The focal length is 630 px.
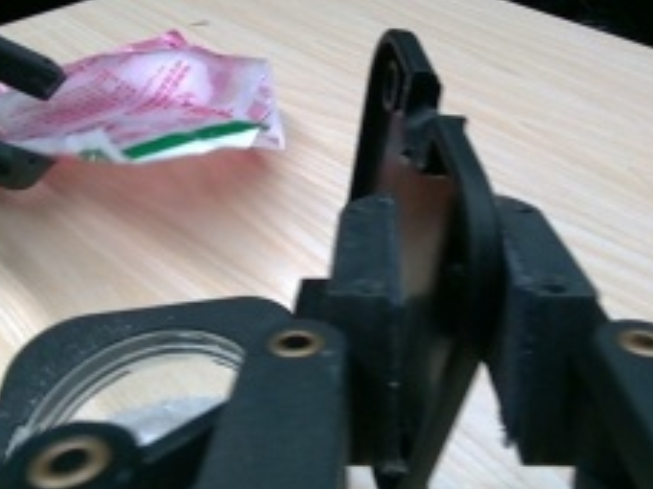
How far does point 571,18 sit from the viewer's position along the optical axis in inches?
70.90

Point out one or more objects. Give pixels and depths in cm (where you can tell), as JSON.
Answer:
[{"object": "black lid", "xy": [421, 251]}, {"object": "bag", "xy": [130, 99], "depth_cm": 32.5}]

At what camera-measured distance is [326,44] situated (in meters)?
0.471

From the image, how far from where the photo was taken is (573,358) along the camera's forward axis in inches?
2.86

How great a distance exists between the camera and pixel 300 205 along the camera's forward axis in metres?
0.333

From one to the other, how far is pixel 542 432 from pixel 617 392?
0.018 metres

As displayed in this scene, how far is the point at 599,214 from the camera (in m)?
0.319

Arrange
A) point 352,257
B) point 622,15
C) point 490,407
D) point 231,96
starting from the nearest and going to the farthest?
point 352,257 < point 490,407 < point 231,96 < point 622,15

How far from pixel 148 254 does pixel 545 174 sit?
0.712 feet

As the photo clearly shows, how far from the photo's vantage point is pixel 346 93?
0.416 m

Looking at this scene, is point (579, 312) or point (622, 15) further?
point (622, 15)

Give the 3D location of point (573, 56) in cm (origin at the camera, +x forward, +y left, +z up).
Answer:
(45.1, -18.8, 14.3)

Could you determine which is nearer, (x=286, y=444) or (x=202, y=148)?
(x=286, y=444)

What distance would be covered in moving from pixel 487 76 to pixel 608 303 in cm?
21.5

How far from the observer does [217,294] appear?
0.948 ft

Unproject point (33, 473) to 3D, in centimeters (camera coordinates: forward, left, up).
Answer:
(5.9, 2.6, -2.0)

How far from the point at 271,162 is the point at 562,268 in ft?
0.974

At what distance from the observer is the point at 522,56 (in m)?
0.452
